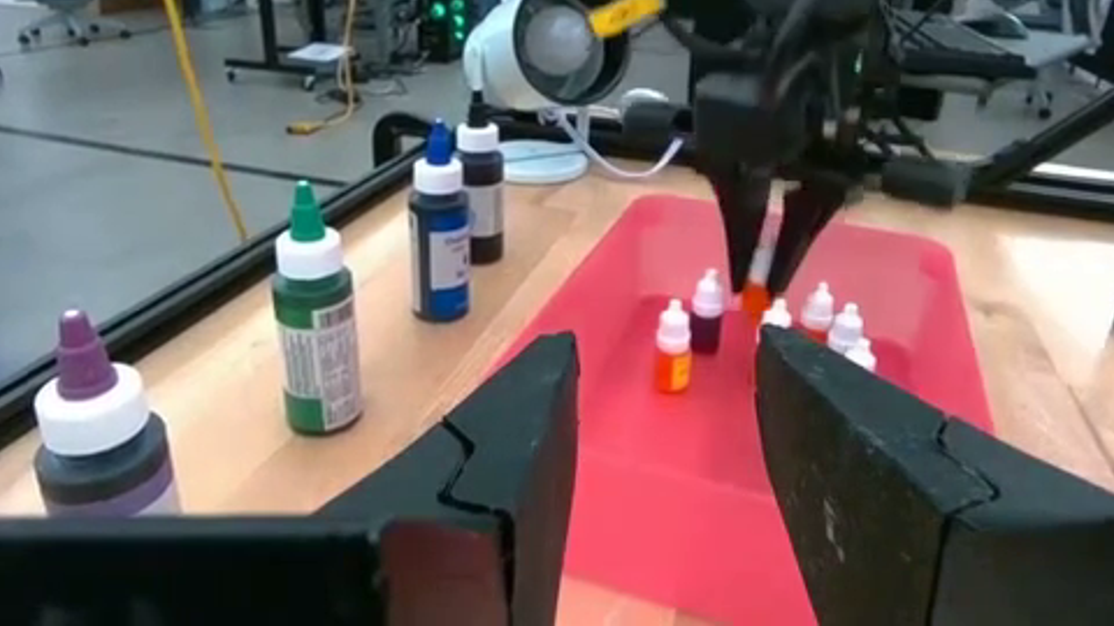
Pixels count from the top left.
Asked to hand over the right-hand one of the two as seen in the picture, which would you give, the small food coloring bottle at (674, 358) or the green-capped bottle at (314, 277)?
the small food coloring bottle
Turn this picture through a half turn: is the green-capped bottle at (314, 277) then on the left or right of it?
right
